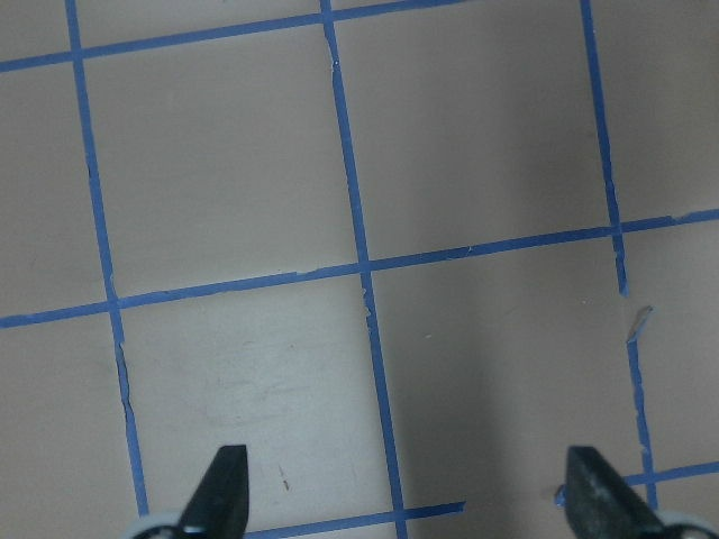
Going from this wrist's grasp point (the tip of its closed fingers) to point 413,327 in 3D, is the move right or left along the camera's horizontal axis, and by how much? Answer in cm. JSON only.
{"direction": "right", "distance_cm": 3.6}

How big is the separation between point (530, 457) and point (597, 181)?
0.273 meters

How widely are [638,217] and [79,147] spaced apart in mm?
539

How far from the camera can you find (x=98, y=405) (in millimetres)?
497

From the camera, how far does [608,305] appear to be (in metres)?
0.498

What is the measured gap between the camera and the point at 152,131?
19.50 inches

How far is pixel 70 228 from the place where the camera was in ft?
1.627

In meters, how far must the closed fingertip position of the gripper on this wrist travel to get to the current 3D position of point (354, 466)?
0.363

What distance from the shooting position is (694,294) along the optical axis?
0.498 meters

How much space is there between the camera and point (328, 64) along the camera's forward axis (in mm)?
496

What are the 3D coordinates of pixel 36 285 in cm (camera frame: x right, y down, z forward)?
(-31.4, 1.6, 49.6)

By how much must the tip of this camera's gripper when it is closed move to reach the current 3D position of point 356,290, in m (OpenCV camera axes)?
(-0.019, -0.038, 0.336)

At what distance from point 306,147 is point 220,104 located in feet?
0.298

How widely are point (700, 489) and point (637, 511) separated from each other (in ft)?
1.632

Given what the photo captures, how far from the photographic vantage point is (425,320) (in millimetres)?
497

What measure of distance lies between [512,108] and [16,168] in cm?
47.9

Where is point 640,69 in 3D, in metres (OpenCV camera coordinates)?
(0.265, -0.192, 0.497)

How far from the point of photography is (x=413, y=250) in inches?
19.56

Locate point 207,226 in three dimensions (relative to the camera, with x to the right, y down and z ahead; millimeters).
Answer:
(-150, -40, 496)

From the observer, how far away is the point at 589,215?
497mm

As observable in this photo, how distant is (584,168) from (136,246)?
43.5 cm

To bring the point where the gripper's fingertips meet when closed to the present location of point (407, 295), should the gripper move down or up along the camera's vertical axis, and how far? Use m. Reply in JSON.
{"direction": "up", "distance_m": 0.032}
